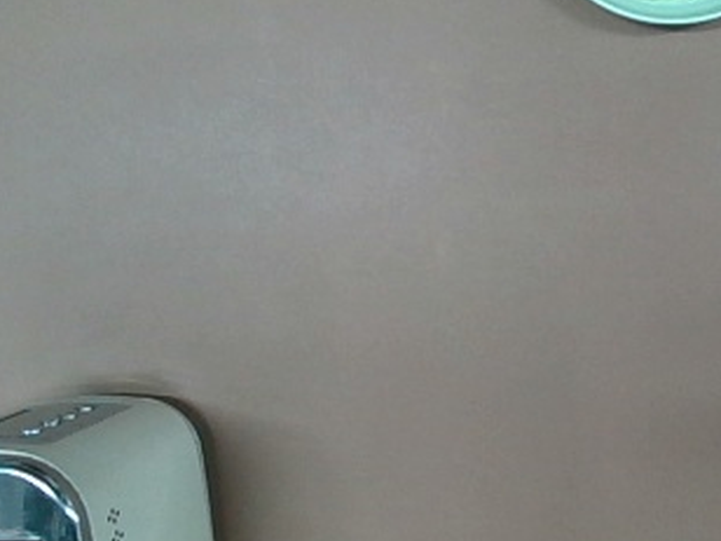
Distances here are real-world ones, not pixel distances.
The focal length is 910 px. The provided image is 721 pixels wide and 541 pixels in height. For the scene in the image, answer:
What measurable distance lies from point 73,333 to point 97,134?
0.148 meters

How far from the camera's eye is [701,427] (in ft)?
1.996

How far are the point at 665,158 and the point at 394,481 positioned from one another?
302 millimetres

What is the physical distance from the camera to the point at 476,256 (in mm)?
639

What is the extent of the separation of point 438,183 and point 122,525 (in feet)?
0.985

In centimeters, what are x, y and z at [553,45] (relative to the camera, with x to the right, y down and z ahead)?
(13.4, -15.5, 61.8)

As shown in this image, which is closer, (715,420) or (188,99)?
(715,420)

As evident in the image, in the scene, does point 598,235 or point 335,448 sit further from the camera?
point 335,448

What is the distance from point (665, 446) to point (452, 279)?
7.56 inches

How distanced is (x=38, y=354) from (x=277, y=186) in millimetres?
224

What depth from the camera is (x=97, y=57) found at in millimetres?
696

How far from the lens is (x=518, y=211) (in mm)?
630

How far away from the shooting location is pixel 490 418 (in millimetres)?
644

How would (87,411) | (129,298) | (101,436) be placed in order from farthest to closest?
(129,298)
(87,411)
(101,436)

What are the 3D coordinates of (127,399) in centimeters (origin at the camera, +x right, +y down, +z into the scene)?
(-16.4, 9.3, 68.4)

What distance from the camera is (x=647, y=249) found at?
61.0 centimetres

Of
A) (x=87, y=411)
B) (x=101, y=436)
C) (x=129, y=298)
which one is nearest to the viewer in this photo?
(x=101, y=436)

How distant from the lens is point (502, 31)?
0.626 meters

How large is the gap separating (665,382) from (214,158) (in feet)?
1.184

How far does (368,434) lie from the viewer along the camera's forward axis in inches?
26.25

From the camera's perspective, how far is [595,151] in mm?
615

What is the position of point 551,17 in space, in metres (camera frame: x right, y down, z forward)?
(0.132, -0.174, 0.617)

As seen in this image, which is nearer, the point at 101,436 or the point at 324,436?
the point at 101,436
